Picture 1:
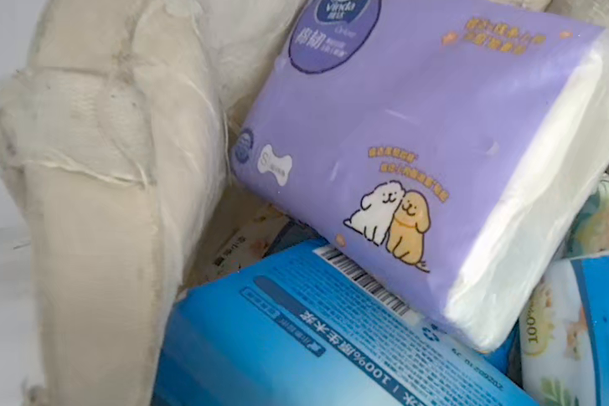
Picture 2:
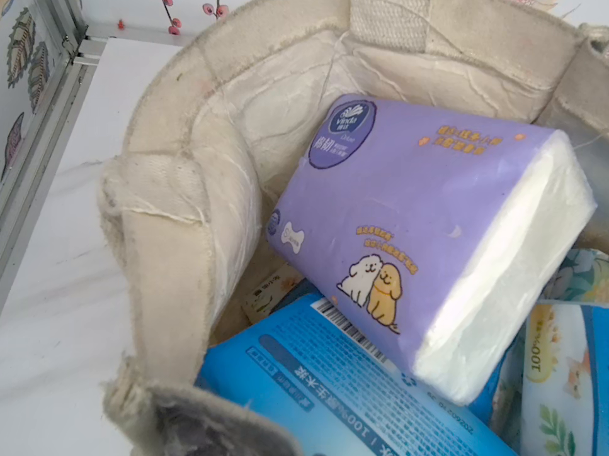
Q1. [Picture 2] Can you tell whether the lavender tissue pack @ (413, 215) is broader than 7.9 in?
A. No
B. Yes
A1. A

